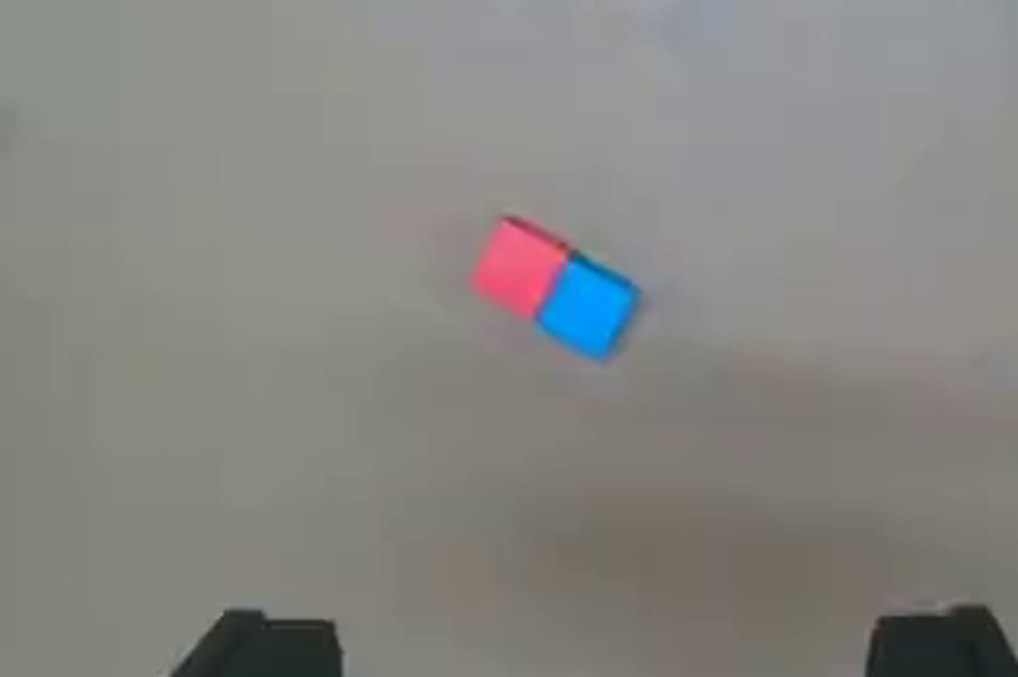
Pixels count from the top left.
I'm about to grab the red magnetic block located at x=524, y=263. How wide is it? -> 1.4 in.
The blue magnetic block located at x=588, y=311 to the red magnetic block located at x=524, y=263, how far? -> 1.4 in.
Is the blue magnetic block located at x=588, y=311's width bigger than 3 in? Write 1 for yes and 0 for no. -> 0
